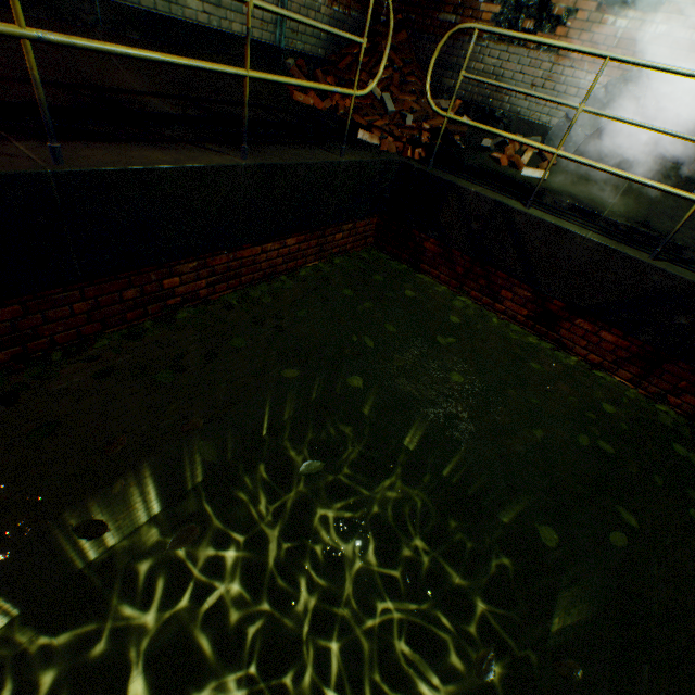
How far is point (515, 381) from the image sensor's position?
455cm

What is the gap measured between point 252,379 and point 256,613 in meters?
3.12

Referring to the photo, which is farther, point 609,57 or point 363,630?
point 363,630

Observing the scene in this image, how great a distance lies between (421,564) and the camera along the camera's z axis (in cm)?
541

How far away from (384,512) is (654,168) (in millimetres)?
6236

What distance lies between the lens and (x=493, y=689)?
4.19 m

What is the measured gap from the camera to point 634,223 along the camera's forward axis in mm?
3932

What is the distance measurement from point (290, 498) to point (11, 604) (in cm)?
326

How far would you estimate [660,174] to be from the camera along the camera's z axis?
4.50 metres

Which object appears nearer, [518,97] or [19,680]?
[19,680]

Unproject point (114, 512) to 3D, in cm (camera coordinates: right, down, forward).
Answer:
(-261, 184, 390)

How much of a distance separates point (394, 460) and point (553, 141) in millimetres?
5567

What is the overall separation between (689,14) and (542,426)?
16.5 ft

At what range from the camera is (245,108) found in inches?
100

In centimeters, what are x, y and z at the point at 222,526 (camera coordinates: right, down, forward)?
(-180, 257, 500)

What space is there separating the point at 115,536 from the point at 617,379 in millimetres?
6071

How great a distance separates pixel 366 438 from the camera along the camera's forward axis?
6.53 metres

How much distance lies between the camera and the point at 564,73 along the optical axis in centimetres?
475

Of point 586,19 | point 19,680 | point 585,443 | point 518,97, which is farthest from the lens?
point 518,97

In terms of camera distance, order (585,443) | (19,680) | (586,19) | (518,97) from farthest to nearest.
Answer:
(518,97) > (586,19) > (19,680) > (585,443)

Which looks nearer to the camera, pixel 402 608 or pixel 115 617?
pixel 115 617

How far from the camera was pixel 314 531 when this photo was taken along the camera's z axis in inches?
219

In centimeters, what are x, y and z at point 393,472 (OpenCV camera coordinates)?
(82, 223, 618)
